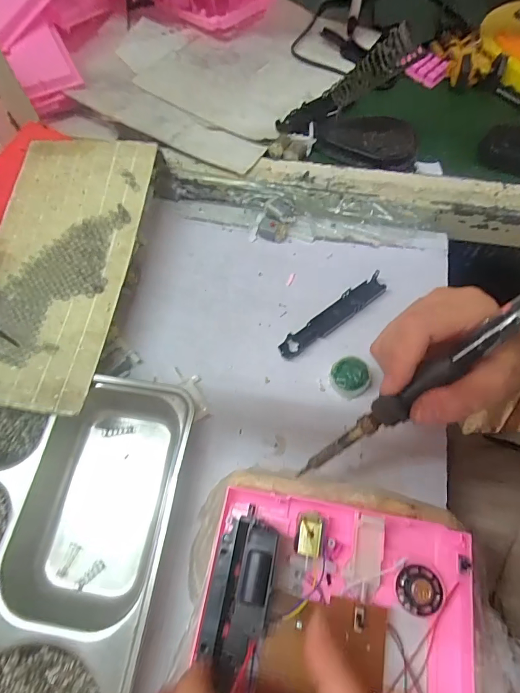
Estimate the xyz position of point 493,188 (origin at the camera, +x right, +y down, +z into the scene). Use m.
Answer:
(0.247, -0.167, 0.414)

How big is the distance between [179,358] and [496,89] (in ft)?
1.687

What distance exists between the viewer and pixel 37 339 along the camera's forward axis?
323 mm

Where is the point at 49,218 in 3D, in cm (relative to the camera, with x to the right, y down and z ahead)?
(-20.1, -12.1, 37.2)

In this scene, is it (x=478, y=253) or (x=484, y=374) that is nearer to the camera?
(x=484, y=374)

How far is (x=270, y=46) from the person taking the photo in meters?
0.536

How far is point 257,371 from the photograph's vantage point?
1.152 ft

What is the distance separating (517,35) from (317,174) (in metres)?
0.364

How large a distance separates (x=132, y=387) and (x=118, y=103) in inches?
14.40

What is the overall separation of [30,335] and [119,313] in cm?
7.6

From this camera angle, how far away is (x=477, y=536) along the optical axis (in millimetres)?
356

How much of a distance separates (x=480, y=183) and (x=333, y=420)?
0.305 m

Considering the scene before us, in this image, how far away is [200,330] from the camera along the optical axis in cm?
36.9

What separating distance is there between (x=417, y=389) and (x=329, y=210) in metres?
0.253

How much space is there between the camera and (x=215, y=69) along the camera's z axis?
0.519 metres

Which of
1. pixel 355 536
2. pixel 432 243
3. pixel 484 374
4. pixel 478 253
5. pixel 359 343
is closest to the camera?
pixel 484 374

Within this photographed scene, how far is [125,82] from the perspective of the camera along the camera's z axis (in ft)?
1.618

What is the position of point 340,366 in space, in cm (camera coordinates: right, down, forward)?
(7.0, 1.8, 33.8)

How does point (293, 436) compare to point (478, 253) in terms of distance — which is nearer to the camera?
point (293, 436)

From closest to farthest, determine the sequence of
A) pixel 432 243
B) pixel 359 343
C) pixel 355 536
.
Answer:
pixel 355 536, pixel 359 343, pixel 432 243

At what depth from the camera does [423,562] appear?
0.826 feet

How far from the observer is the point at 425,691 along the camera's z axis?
22.8cm
